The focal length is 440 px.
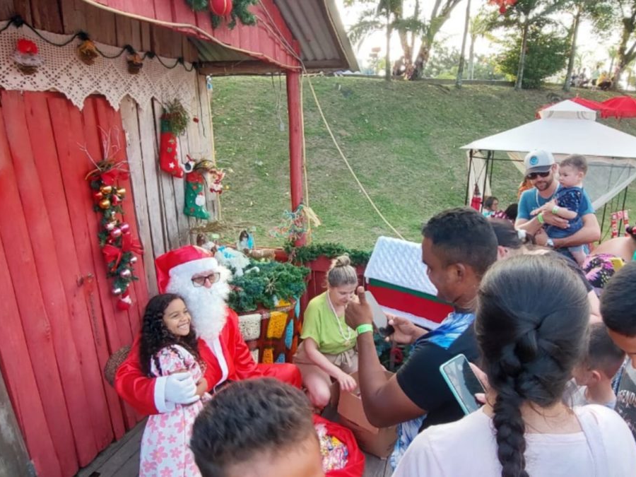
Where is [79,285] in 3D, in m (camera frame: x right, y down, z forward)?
(-1.50, 0.30, 2.89)

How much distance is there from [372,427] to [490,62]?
818 inches

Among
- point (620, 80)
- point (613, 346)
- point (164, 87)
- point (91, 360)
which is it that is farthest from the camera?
point (620, 80)

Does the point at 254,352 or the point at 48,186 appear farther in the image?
the point at 254,352

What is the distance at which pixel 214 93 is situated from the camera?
14.3m

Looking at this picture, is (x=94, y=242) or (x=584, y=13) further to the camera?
(x=584, y=13)

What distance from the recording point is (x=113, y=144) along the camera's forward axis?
123 inches

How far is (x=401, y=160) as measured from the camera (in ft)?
41.9

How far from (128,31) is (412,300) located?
118 inches

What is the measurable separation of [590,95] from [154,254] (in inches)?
774

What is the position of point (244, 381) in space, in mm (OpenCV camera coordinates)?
(-206, 402, 1265)

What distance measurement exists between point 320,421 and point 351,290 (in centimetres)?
90

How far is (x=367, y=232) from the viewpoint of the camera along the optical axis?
30.4ft

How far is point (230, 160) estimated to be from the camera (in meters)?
11.8

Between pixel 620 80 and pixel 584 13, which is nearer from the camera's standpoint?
pixel 584 13

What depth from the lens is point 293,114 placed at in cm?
416

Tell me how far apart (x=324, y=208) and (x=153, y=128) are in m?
7.01

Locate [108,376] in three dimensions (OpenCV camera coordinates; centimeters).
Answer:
(-128, 85, 281)

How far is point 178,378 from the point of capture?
2.39m

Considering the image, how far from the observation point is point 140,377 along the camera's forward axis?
2437 millimetres

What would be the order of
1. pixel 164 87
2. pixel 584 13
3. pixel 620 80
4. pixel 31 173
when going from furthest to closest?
1. pixel 620 80
2. pixel 584 13
3. pixel 164 87
4. pixel 31 173

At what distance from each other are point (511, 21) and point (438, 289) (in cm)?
1825

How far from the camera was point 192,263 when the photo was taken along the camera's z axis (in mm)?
2834
